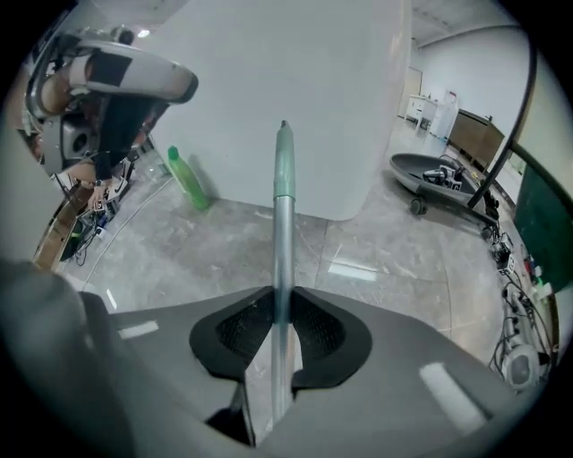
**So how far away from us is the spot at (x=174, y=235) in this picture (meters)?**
It's about 0.411 meters away.

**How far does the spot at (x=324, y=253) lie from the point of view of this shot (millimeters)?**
I'd say 337 millimeters.

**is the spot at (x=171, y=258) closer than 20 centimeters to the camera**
No

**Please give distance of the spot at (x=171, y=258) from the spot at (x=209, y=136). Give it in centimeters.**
Roughly 38.6 centimeters.

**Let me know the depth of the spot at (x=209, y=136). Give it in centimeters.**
Its depth is about 29.2 centimeters.

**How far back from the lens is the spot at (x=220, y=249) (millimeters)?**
Roughly 368 millimeters from the viewpoint.

